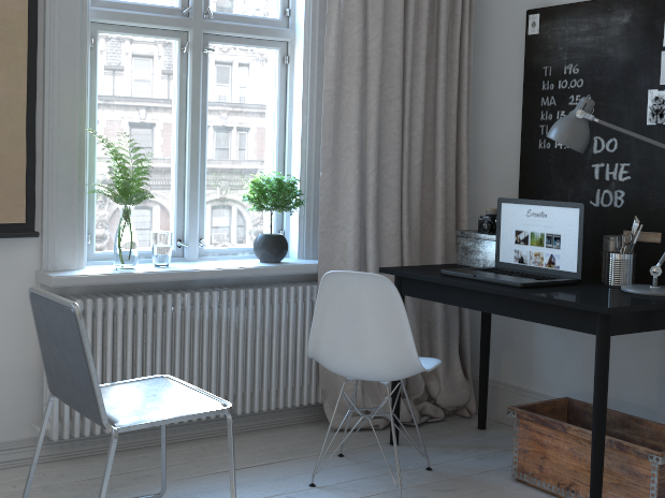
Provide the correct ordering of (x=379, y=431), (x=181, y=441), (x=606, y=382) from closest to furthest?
1. (x=606, y=382)
2. (x=181, y=441)
3. (x=379, y=431)

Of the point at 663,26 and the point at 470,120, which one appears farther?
the point at 470,120

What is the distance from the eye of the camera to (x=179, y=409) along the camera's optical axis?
2852 mm

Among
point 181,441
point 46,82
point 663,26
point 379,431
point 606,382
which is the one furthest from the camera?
point 379,431

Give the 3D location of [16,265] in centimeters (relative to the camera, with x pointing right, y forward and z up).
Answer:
(-122, 360, -7)

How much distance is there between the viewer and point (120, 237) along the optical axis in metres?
3.74

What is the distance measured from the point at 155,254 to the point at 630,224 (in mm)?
1928

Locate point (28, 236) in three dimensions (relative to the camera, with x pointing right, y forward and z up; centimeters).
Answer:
(-116, 357, 5)

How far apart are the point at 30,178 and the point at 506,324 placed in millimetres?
2308

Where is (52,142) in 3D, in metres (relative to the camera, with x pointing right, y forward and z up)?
(-1.09, 3.61, 0.41)

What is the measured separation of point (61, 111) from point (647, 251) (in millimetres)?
2374

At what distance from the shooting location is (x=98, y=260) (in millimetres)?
3900

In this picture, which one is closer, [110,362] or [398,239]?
[110,362]

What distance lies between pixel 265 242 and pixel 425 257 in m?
0.83

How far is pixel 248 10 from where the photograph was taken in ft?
13.9

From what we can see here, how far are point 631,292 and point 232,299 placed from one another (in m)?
1.57

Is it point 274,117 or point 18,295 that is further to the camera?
point 274,117

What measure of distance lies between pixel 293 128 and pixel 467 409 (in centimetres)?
158

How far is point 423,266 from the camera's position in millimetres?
4192

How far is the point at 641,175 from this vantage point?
390 cm

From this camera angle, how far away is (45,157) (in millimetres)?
3596

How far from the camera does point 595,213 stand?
4087mm

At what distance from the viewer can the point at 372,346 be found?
136 inches
